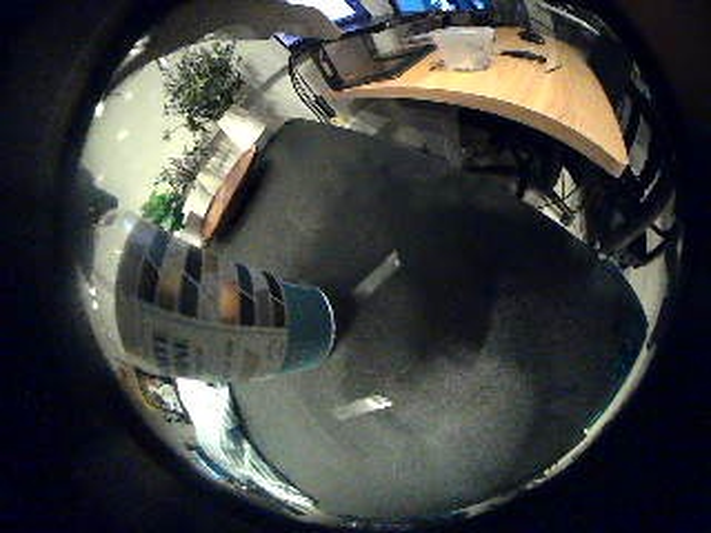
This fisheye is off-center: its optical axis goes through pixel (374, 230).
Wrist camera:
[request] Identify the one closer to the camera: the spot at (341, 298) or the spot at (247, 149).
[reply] spot at (341, 298)
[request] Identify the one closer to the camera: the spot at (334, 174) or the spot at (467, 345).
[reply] spot at (467, 345)
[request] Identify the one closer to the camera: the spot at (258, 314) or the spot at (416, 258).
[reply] spot at (258, 314)
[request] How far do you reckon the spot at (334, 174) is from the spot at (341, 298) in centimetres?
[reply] 13.5
